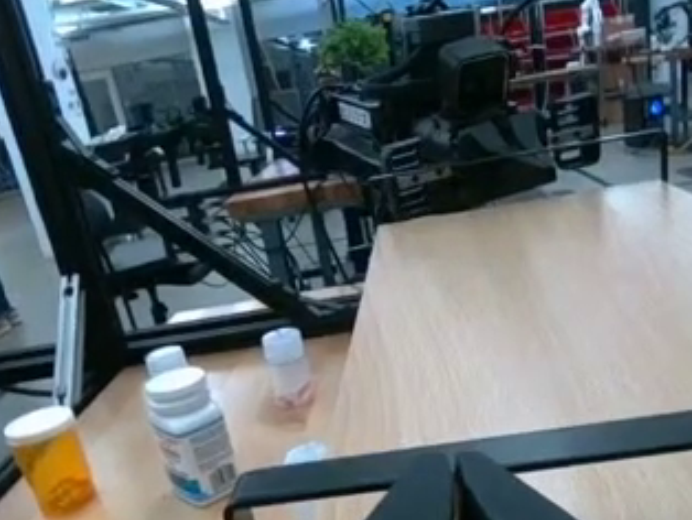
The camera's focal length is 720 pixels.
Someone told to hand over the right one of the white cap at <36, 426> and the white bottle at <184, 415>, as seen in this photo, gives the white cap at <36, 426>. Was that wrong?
yes

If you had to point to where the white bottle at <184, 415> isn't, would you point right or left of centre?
right

